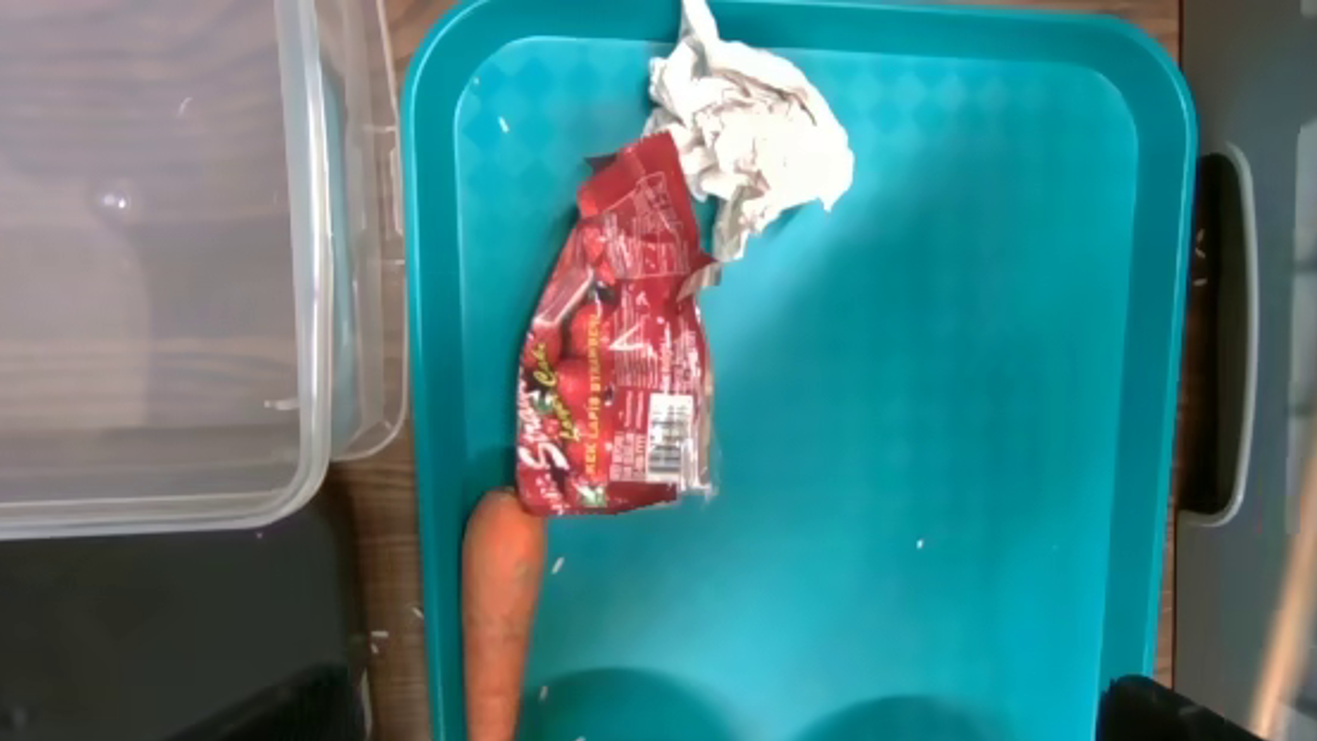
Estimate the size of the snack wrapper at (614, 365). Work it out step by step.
Real size ≈ 12.5 cm
Edges: (613, 511), (617, 154)
Size in the image = √((617 − 613)² + (511 − 154)²) = 357 px
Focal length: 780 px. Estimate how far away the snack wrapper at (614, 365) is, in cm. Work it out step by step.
Depth = focal length × real size / size in the image = 780 × 12.5 / 357 = 27.3 cm
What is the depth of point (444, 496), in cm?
28.7
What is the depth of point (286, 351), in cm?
28.3
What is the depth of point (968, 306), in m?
0.318
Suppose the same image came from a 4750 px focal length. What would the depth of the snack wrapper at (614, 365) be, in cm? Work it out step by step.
Depth = focal length × real size / size in the image = 4750 × 12.5 / 357 = 166.3 cm
